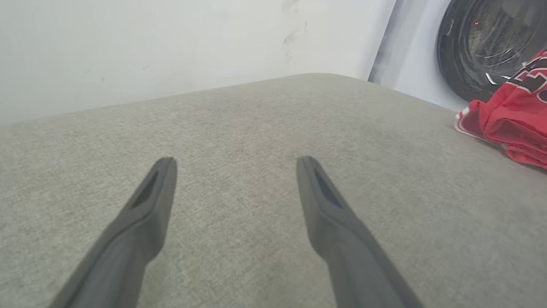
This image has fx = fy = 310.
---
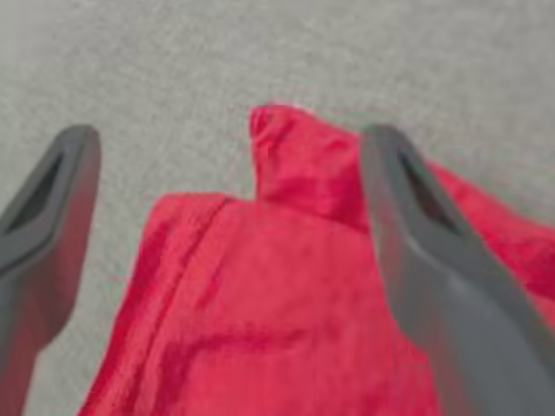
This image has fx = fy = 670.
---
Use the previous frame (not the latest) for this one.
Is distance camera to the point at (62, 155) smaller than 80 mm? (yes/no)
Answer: No
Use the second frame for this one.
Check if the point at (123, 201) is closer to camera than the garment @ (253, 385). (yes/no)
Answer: No
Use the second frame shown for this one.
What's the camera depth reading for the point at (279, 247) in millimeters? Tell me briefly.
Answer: 170 mm from the camera.
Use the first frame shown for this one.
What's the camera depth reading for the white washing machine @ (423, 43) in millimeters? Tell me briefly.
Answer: The camera is 890 mm from the white washing machine @ (423, 43).
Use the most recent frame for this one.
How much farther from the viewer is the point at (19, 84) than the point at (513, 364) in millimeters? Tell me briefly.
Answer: It's 242 mm deeper.
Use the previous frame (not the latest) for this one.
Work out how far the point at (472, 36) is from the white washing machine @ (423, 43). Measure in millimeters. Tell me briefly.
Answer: Looks like 118 mm.
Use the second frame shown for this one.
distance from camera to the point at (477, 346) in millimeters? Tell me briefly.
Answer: Close to 76 mm.
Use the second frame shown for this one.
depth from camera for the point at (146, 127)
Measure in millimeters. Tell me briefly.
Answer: About 263 mm from the camera.
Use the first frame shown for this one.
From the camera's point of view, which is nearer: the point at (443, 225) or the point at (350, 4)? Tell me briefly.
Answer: The nearer one is the point at (443, 225).
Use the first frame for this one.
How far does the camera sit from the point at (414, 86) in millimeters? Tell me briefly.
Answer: 941 mm from the camera.
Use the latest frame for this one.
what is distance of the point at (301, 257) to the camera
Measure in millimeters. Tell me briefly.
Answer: Maybe 169 mm.
